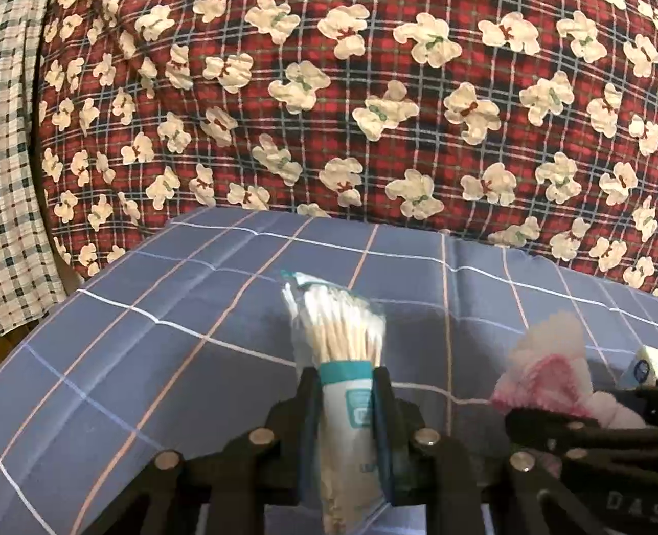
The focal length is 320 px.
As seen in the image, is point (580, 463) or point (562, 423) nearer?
point (580, 463)

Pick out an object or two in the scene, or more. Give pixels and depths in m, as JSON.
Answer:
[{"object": "blue checked cloth", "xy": [150, 337], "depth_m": 0.211}, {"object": "pink-and-white cloth", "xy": [548, 373], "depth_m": 0.105}]

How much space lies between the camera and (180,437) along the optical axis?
0.473 feet

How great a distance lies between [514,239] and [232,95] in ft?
1.407

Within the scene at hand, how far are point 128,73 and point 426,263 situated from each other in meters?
0.584

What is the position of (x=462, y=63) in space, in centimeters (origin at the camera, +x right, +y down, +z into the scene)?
(14.5, -23.6, 27.6)

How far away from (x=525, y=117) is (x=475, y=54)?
0.095 meters

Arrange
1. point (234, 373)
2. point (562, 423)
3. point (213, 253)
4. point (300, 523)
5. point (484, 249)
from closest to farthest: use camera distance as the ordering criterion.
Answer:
point (562, 423), point (300, 523), point (234, 373), point (213, 253), point (484, 249)

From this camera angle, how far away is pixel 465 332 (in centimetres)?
23.3

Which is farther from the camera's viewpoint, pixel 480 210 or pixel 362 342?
pixel 480 210

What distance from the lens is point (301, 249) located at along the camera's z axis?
1.148ft

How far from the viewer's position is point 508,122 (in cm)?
29.8

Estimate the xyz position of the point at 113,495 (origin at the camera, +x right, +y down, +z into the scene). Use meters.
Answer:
(-0.117, 0.115, 0.101)

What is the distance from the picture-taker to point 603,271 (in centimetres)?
36.2

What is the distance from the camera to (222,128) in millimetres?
400

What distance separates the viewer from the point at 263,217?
16.89 inches

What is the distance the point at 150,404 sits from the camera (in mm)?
160

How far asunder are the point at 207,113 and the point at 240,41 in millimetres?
118
